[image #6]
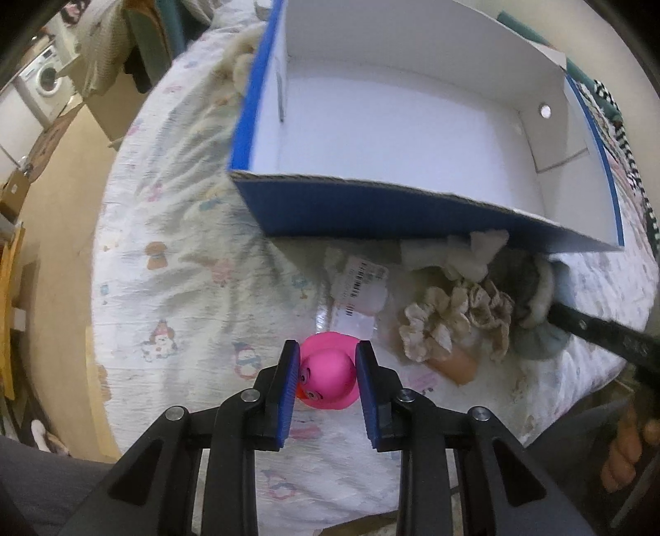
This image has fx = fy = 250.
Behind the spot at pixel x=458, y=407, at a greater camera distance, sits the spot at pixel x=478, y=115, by 2.3 inches.
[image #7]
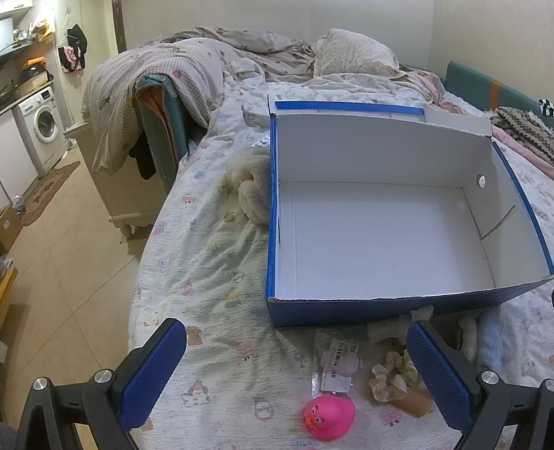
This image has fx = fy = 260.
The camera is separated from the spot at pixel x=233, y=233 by 15.5 inches.
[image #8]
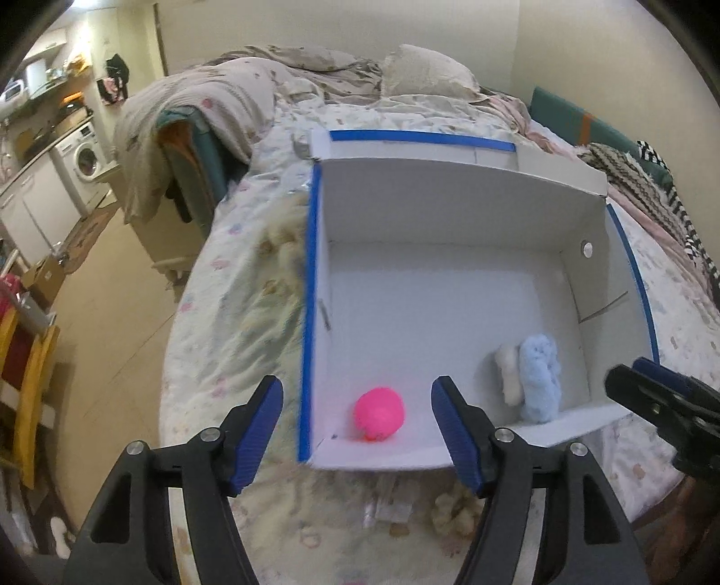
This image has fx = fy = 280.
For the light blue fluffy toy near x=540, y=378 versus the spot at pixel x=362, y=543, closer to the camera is the spot at pixel x=362, y=543.
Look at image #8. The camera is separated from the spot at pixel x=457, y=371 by 10.5 inches.
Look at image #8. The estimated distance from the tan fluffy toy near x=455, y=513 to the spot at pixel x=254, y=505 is 7.1 inches.
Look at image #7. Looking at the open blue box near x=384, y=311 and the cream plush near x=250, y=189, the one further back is the cream plush.
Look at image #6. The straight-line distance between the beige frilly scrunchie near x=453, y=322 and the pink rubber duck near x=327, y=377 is 4.0 inches.
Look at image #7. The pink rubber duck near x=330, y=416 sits 6.8 inches from the camera.
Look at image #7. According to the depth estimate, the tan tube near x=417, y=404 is 7.6 inches from the camera.
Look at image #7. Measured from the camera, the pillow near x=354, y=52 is 40.6 inches away.
